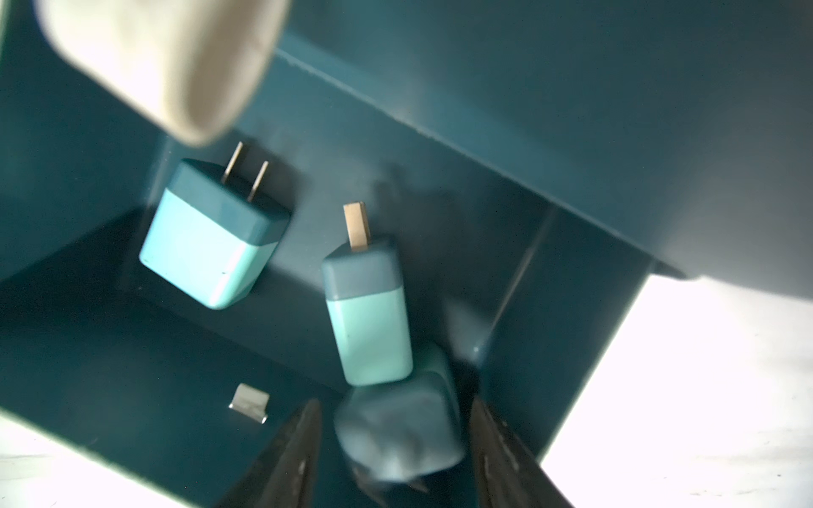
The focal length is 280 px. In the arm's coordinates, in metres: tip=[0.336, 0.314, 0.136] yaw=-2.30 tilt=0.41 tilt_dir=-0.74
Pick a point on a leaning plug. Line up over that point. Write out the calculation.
Leaning plug: at (367, 317)
Where the gripper would land: (398, 395)
Error right in the image ~ -0.011 m
Error up in the image ~ 0.028 m
Image right, in the arm's axes = (cos(yaw), sin(yaw)) = (cos(-2.30), sin(-2.30)) = (-0.666, -0.746)
Image up, in the arm's axes = (-sin(yaw), cos(yaw)) = (0.746, -0.666)
Move = error right * image right + error up * image up = -0.011 * (-0.666, -0.746) + 0.028 * (0.746, -0.666) = (0.028, -0.010) m
New position = tip + move = (0.336, 0.314) + (0.028, -0.010) = (0.364, 0.304) m
Distance to move = sqrt(0.028**2 + (-0.010)**2) = 0.030 m
Lined up already (within 0.02 m)? 0.030 >= 0.02, so no
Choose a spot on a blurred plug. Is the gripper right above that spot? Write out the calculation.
Blurred plug: at (397, 435)
Where the gripper would land: (398, 395)
Error right in the image ~ 0.001 m
Error up in the image ~ -0.013 m
Image right, in the arm's axes = (cos(yaw), sin(yaw)) = (cos(-2.30), sin(-2.30)) = (-0.666, -0.746)
Image up, in the arm's axes = (-sin(yaw), cos(yaw)) = (0.746, -0.666)
Move = error right * image right + error up * image up = 0.001 * (-0.666, -0.746) + (-0.013) * (0.746, -0.666) = (-0.010, 0.008) m
New position = tip + move = (0.336, 0.314) + (-0.010, 0.008) = (0.326, 0.322) m
Distance to move = sqrt((-0.010)**2 + 0.008**2) = 0.013 m
Lined up (within 0.02 m)? 0.013 < 0.02, so yes
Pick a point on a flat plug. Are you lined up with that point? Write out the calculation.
Flat plug: at (206, 237)
Where the gripper would land: (398, 395)
Error right in the image ~ -0.086 m
Error up in the image ~ 0.056 m
Image right, in the arm's axes = (cos(yaw), sin(yaw)) = (cos(-2.30), sin(-2.30)) = (-0.666, -0.746)
Image up, in the arm's axes = (-sin(yaw), cos(yaw)) = (0.746, -0.666)
Move = error right * image right + error up * image up = -0.086 * (-0.666, -0.746) + 0.056 * (0.746, -0.666) = (0.099, 0.027) m
New position = tip + move = (0.336, 0.314) + (0.099, 0.027) = (0.435, 0.341) m
Distance to move = sqrt(0.099**2 + 0.027**2) = 0.103 m
Lined up (within 0.02 m)? 0.103 >= 0.02, so no
